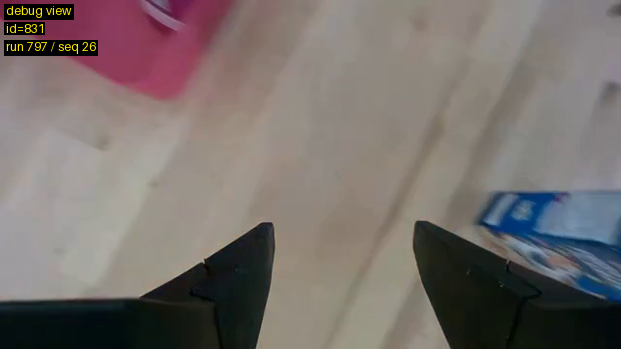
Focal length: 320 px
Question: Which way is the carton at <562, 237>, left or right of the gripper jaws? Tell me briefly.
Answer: right

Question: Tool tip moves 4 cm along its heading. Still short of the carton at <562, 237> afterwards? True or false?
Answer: true

